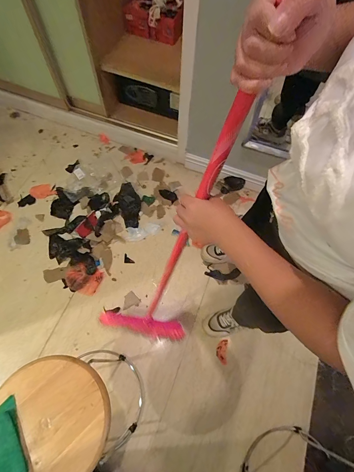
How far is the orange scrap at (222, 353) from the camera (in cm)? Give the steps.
Endpoints: (224, 338), (222, 364)
Real size ≈ 10.4 cm
Size in pixels = √((224 - 222)² + (364 - 338)²) = 26 px
Focal length ≈ 260 px
Depth = focal length · real size / size in pixels = 260 · 10.4 / 26 = 104.0 cm
